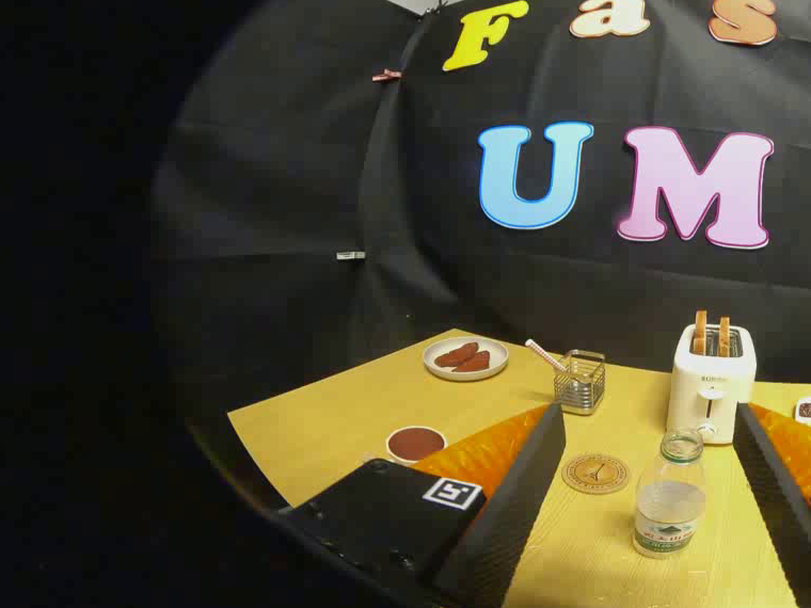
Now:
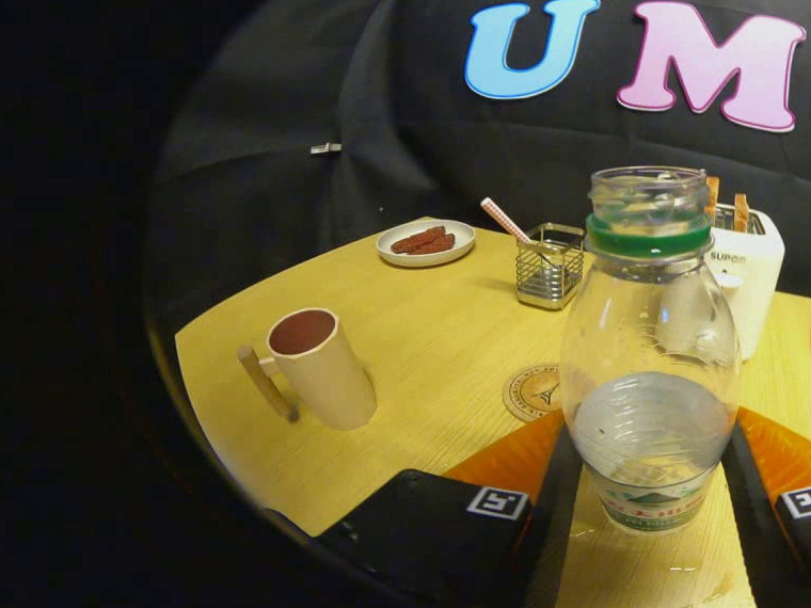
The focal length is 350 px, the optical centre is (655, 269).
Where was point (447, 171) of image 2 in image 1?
[466, 284]
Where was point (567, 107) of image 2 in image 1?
[574, 236]
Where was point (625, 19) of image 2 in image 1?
[617, 146]
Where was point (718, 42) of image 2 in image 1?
[699, 168]
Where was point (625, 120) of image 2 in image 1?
[626, 248]
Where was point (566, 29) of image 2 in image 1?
[566, 158]
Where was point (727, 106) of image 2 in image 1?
[710, 231]
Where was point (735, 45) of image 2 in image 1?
[713, 169]
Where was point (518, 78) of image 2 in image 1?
[529, 208]
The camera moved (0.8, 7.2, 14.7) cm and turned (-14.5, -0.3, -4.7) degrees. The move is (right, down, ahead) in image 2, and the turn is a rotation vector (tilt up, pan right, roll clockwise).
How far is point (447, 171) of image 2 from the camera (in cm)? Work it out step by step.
Match in image 1: (466, 284)
Lens distortion: too large to triangulate
Estimated depth ≈ 74.6 cm
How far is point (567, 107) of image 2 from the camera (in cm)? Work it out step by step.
Match in image 1: (574, 236)
Lens distortion: too large to triangulate
Estimated depth ≈ 62.5 cm
